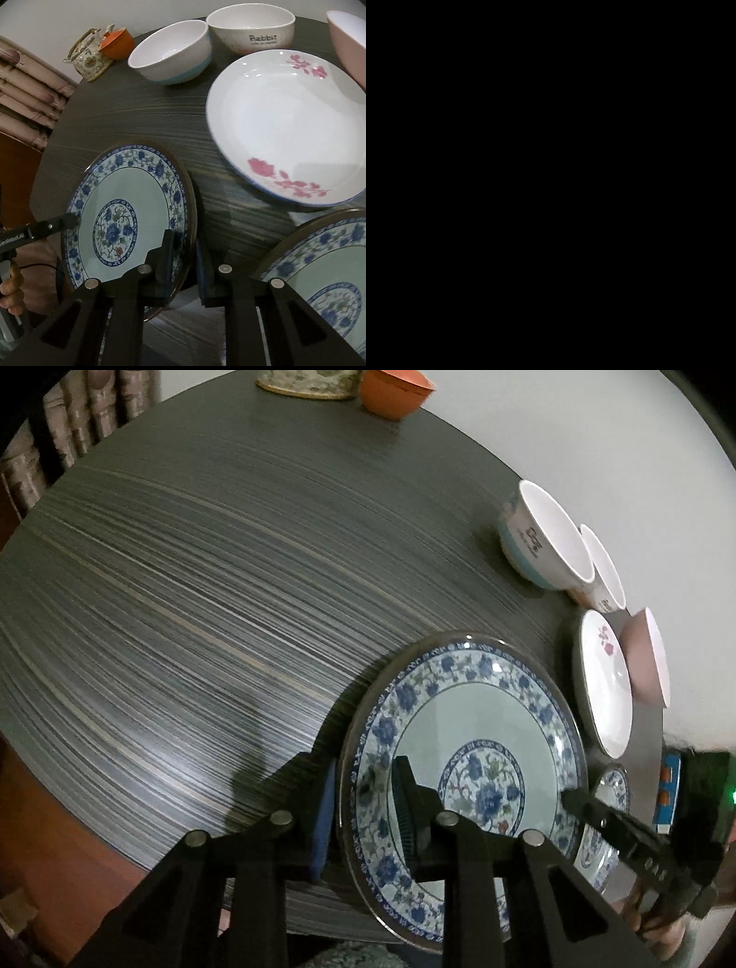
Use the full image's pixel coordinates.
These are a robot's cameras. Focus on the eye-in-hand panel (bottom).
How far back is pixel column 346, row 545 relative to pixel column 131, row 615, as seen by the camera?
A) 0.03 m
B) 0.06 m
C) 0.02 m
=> B)
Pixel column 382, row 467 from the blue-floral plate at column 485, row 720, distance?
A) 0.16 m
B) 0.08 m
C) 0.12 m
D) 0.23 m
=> D)
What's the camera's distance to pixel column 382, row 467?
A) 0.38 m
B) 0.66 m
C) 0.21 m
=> C)
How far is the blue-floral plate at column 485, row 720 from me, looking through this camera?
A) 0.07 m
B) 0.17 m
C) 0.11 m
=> B)
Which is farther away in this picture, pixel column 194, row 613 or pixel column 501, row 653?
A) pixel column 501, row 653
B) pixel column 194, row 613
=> A)
